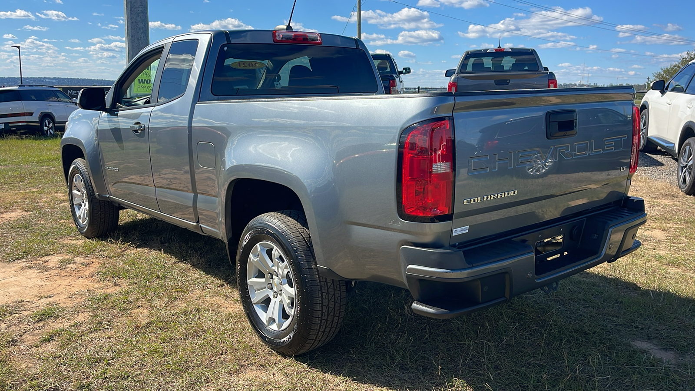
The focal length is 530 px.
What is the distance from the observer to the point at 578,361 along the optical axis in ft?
9.89

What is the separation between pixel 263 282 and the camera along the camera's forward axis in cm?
322

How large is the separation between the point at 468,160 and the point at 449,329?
1461 millimetres

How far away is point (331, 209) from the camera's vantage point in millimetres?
2654

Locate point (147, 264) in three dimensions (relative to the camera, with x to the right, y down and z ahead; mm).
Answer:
(-1782, 619, 4707)

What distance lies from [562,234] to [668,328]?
119 centimetres

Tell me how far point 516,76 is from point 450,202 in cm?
762

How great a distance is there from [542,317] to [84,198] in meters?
4.53

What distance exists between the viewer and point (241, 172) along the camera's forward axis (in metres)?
3.14

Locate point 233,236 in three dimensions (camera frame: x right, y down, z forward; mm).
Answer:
(-769, 276, 3541)

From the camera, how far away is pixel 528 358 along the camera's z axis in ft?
10.0

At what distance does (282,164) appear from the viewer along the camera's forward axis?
2.87 metres

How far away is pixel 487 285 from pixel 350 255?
0.67 m

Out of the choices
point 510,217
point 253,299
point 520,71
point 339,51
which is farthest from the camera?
point 520,71

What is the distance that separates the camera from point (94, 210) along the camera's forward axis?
528 cm

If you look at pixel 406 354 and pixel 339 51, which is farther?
pixel 339 51

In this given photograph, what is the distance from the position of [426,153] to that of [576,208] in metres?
1.20

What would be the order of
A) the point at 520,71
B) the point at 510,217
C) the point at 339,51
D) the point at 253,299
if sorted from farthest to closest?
the point at 520,71
the point at 339,51
the point at 253,299
the point at 510,217

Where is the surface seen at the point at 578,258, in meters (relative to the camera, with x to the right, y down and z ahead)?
(1.28, 0.35, 2.91)

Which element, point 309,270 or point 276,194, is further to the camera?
point 276,194

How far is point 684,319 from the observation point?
3508mm

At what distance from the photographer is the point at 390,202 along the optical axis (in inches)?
95.0

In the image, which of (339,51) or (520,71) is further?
(520,71)
